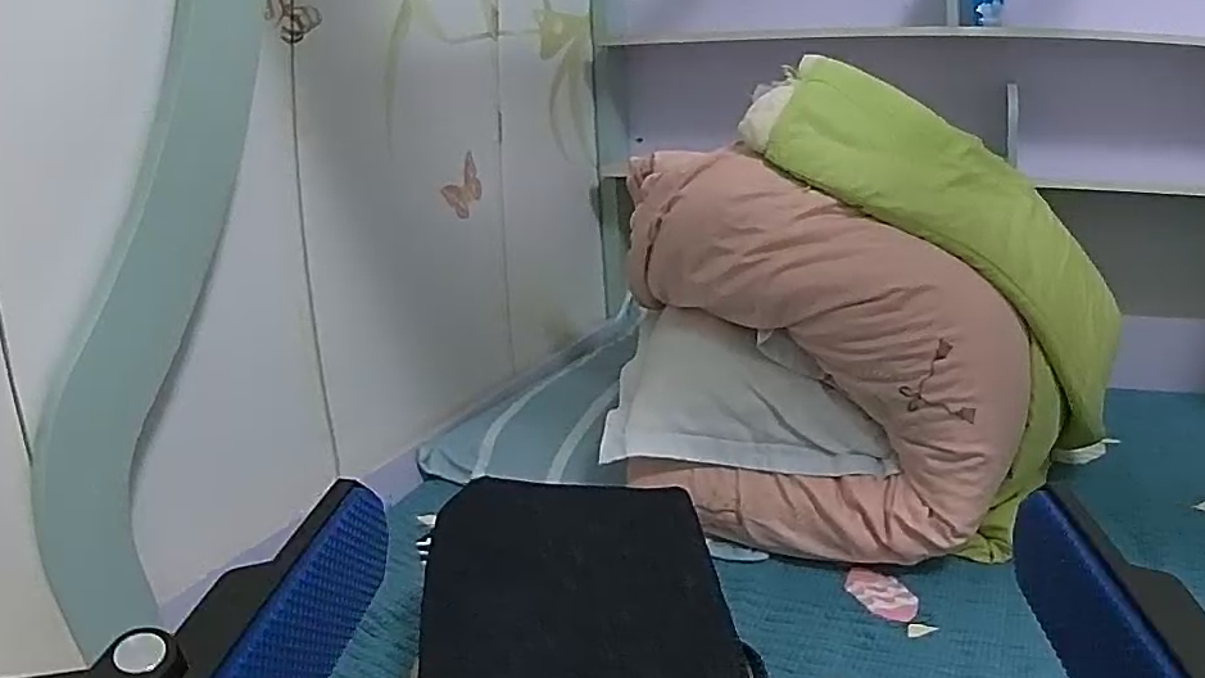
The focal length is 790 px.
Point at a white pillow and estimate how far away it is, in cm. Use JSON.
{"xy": [702, 398], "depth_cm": 91.0}
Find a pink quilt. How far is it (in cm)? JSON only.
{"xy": [902, 328], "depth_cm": 82.0}
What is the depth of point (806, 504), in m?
0.844
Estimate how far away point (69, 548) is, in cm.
51.0
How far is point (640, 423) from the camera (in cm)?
90.1
